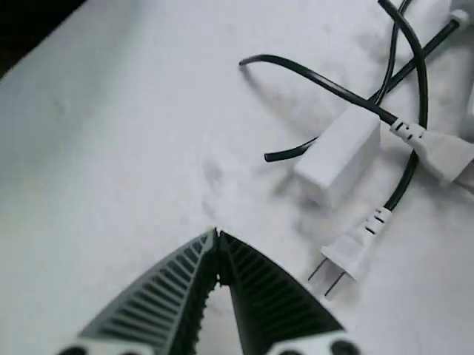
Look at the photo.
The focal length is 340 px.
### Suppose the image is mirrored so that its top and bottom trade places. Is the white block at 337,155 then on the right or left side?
right

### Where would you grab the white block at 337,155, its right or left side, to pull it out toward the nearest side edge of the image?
right

